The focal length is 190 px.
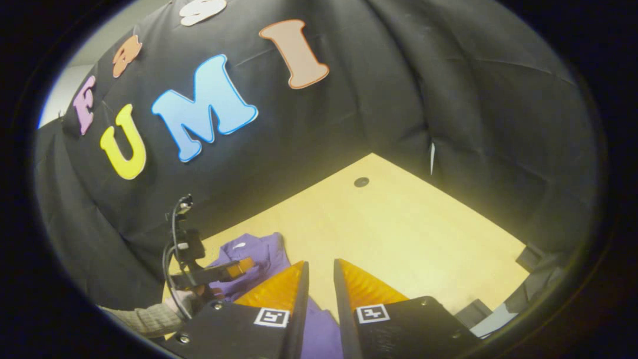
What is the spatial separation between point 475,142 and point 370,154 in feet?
1.461

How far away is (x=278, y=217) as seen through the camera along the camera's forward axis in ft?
2.220

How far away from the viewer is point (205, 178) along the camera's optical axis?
2.049 ft

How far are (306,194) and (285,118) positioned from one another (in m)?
0.333

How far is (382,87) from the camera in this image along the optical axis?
592 mm

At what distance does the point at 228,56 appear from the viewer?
460 millimetres

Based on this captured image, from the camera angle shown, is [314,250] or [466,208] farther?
[314,250]

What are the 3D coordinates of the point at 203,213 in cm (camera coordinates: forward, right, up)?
(68.3, -48.6, -16.7)

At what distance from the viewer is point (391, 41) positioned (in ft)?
1.563

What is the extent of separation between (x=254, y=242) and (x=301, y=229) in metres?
0.171

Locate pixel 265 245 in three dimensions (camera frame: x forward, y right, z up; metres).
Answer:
(0.533, -0.163, -0.230)

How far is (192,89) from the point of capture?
0.474 metres

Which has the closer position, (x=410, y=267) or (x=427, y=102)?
(x=410, y=267)

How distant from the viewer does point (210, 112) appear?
0.528 meters

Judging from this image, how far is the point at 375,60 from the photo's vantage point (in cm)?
53.9

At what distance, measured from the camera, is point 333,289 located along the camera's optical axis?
0.351 metres

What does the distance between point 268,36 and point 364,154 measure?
654mm

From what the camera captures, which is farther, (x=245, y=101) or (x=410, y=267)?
(x=245, y=101)

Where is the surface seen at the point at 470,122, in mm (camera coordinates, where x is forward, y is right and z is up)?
(428, 477, 197)

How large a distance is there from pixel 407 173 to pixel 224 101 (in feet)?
2.191

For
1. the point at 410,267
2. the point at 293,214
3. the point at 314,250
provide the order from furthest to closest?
the point at 293,214 → the point at 314,250 → the point at 410,267

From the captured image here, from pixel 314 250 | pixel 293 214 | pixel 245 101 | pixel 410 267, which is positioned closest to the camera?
pixel 410 267

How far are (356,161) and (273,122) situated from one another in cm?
38.4
